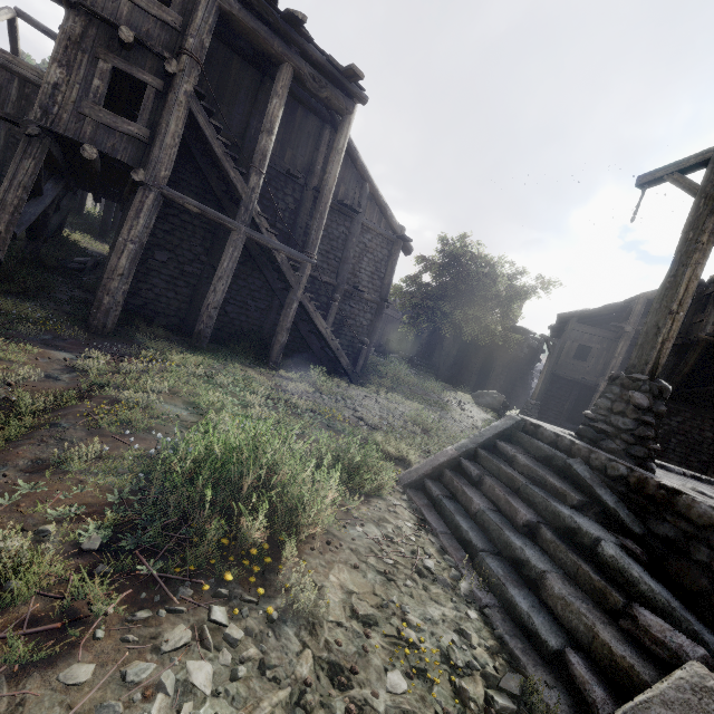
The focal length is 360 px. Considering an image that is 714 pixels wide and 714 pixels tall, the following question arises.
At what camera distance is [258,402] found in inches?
274

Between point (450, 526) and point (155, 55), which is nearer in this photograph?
point (450, 526)

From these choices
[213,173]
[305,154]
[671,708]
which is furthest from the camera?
[305,154]

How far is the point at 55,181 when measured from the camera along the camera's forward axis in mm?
10688

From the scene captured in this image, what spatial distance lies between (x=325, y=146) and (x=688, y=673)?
1528cm

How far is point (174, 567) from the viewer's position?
8.13 feet

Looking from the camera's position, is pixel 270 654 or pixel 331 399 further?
pixel 331 399

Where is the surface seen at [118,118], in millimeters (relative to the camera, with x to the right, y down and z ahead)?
(-5640, -5640, 8453)

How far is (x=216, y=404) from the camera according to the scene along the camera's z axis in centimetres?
611

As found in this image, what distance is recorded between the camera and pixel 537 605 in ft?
10.6

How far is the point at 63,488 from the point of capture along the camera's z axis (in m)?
2.98

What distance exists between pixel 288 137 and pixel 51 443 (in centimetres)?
1252

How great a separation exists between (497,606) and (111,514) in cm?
347

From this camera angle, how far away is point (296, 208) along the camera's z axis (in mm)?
13430

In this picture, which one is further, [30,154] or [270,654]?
[30,154]

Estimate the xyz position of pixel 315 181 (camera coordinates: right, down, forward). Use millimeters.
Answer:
(-1580, -6637, 13484)

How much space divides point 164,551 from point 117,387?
3.91m

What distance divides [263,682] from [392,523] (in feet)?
8.10

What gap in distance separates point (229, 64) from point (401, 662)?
14912 mm

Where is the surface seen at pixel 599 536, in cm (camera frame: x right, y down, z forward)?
(235, 174, 346)

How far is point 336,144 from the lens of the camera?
11.5 meters

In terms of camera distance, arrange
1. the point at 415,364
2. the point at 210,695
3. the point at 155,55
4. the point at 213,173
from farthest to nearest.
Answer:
the point at 415,364, the point at 213,173, the point at 155,55, the point at 210,695

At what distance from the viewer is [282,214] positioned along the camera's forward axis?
1316cm
